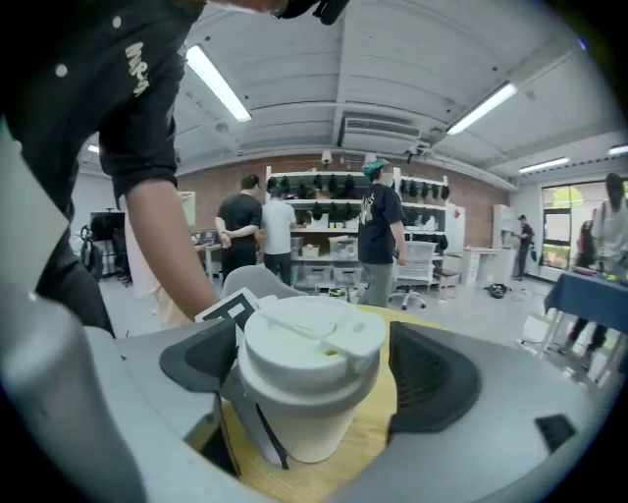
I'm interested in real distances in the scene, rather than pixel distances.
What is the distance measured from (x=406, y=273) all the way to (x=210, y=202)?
4048mm

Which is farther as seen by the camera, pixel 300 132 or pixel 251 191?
pixel 300 132

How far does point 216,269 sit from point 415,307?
398.5 centimetres

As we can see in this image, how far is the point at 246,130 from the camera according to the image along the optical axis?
2263mm

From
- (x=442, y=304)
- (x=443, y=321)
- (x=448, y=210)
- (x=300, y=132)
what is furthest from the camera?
(x=300, y=132)

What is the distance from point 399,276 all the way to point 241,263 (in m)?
1.936

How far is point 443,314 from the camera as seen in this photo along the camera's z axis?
1.480 m

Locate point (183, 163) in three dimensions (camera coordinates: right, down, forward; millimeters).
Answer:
(-3509, -2363, 2990)

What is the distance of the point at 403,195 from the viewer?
212.4 centimetres

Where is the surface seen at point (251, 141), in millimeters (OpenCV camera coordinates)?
(-1310, -2340, 2697)

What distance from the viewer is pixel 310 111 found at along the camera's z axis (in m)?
1.901

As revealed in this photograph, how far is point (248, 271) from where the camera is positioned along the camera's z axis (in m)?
0.771

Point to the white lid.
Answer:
(311, 334)

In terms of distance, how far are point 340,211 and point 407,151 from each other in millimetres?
1988

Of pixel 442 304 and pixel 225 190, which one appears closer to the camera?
pixel 442 304

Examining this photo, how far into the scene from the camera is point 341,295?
2083 mm

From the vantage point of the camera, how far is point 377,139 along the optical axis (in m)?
2.126

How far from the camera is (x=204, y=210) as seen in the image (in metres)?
3.020
